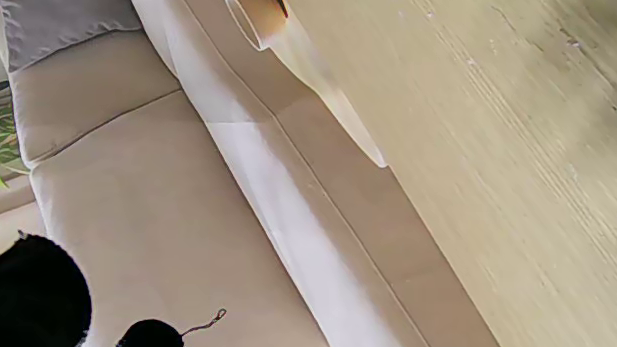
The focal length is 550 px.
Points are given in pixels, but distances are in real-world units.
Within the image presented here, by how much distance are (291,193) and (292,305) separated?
4.10 inches

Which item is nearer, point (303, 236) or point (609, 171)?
point (609, 171)

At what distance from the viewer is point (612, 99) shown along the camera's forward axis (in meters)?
0.235

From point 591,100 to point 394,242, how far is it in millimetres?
272

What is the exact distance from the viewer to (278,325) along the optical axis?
1.638ft

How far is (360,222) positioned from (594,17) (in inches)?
11.79

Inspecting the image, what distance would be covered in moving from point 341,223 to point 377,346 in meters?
0.110

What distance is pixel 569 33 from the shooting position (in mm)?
242

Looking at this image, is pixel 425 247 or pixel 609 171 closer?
pixel 609 171

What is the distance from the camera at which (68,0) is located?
733 millimetres

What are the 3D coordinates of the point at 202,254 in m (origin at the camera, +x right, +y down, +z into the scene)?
(-0.103, 0.079, 0.523)

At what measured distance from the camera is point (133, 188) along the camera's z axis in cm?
55.0

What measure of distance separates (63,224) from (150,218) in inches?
3.54

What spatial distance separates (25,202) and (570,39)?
0.502 m

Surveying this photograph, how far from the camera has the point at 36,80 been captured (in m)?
0.629

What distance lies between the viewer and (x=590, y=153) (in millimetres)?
257

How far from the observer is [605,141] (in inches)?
9.71

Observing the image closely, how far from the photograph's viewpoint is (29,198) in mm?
543

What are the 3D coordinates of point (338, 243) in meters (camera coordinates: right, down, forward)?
(0.024, 0.063, 0.498)

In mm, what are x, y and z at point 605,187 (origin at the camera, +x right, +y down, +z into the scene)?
(118, 8, 256)
